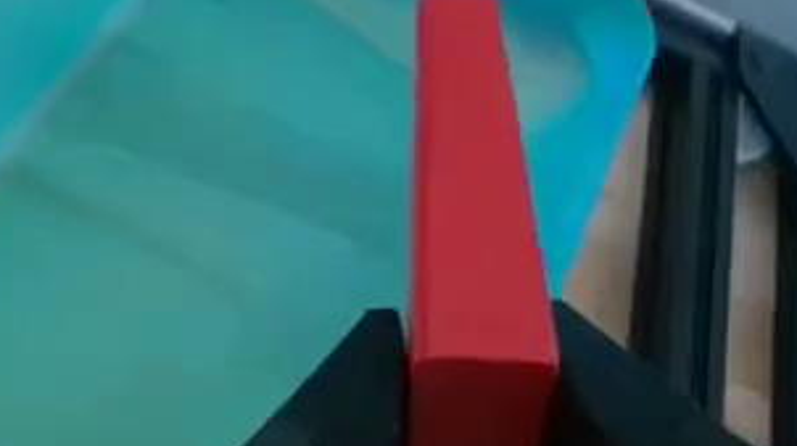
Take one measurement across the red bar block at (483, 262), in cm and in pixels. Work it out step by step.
Physical size ≈ 1.4 cm
Edge pixels: (414, 260), (543, 264)
Size in the image = √((543 - 414)² + (264 - 260)²) = 129 px
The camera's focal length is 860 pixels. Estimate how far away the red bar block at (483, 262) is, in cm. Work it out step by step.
Distance from the camera = focal length · physical size / size in the image = 860 · 1.4 / 129 = 9.3 cm
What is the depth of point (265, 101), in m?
0.251
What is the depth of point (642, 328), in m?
0.274
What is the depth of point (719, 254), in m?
0.287
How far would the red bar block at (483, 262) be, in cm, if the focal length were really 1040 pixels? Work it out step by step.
Distance from the camera = focal length · physical size / size in the image = 1040 · 1.4 / 129 = 11.3 cm
